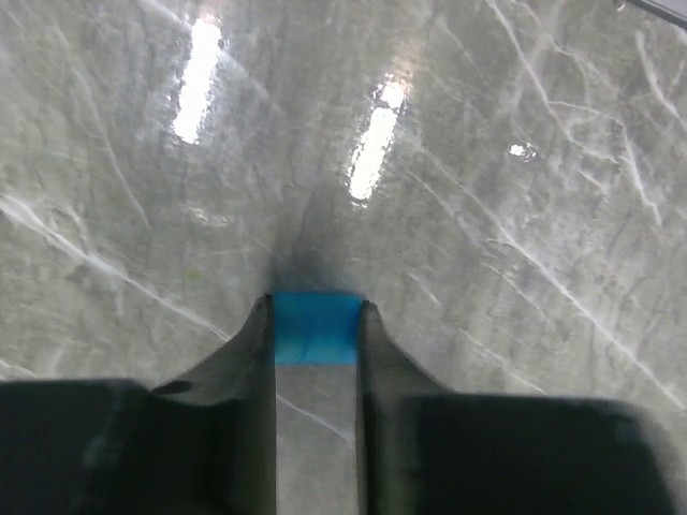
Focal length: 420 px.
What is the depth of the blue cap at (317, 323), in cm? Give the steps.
Physical span: about 2.5 cm
Edges: (317, 293), (317, 364)
Apparent span = 364 - 293 = 71 px
Depth = focal length * physical span / apparent span = 420 * 2.5 / 71 = 14.8 cm
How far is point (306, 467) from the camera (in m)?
0.177
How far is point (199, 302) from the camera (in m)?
0.150
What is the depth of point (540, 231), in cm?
15.5
